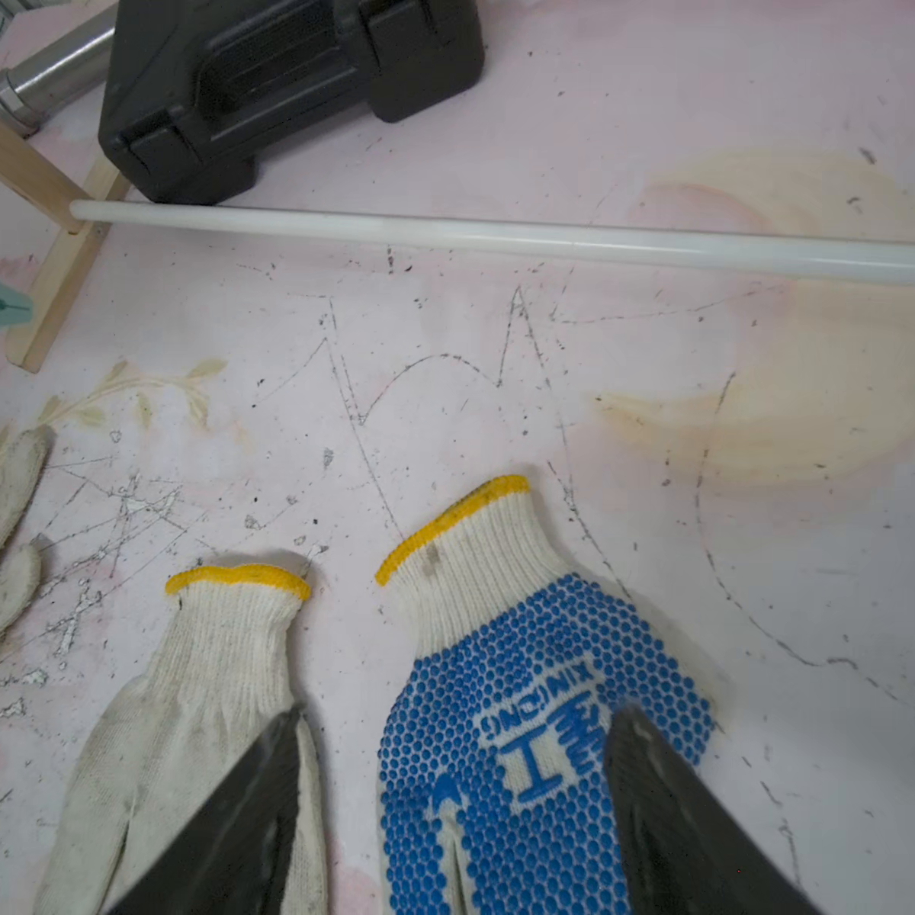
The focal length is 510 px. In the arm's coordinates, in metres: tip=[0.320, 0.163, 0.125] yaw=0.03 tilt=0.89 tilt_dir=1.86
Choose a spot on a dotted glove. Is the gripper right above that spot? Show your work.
Dotted glove: pixel (534, 653)
Going straight down, the gripper lands at: (535, 706)
Error right in the image ≈ 0.001 m
Error up in the image ≈ 0.017 m
Image right, in the arm's axes = (cos(yaw), sin(yaw)) = (cos(0.03), sin(0.03)) = (1.000, 0.030)
Image up, in the arm's axes = (-sin(yaw), cos(yaw)) = (-0.030, 1.000)
Move = error right × image right + error up × image up = 0.001 × (1.000, 0.030) + 0.017 × (-0.030, 1.000) = (0.000, 0.017) m
Target = tip + move = (0.320, 0.163) + (0.000, 0.017) = (0.320, 0.180) m
Length of the move = √(0.000² + 0.017²) = 0.017 m
Lined up (within 0.02 m)? 0.017 < 0.02, so yes
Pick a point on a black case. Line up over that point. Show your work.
Black case: pixel (224, 71)
Going straight down, the gripper lands at: (535, 706)
Error right in the image ≈ -0.163 m
Error up in the image ≈ 0.322 m
Image right, in the arm's axes = (cos(yaw), sin(yaw)) = (cos(0.03), sin(0.03)) = (1.000, 0.030)
Image up, in the arm's axes = (-sin(yaw), cos(yaw)) = (-0.030, 1.000)
Move = error right × image right + error up × image up = -0.163 × (1.000, 0.030) + 0.322 × (-0.030, 1.000) = (-0.173, 0.317) m
Target = tip + move = (0.320, 0.163) + (-0.173, 0.317) = (0.147, 0.480) m
Length of the move = √((-0.173)² + 0.317²) = 0.361 m
Lined up to begin with (within 0.02 m)? 0.361 ≥ 0.02, so no
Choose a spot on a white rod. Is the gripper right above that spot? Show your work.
White rod: pixel (849, 264)
Going straight down, the gripper lands at: (535, 706)
Error right in the image ≈ 0.124 m
Error up in the image ≈ 0.140 m
Image right, in the arm's axes = (cos(yaw), sin(yaw)) = (cos(0.03), sin(0.03)) = (1.000, 0.030)
Image up, in the arm's axes = (-sin(yaw), cos(yaw)) = (-0.030, 1.000)
Move = error right × image right + error up × image up = 0.124 × (1.000, 0.030) + 0.140 × (-0.030, 1.000) = (0.120, 0.144) m
Target = tip + move = (0.320, 0.163) + (0.120, 0.144) = (0.440, 0.307) m
Length of the move = √(0.120² + 0.144²) = 0.187 m
Lined up (within 0.02 m)? 0.187 ≥ 0.02, so no
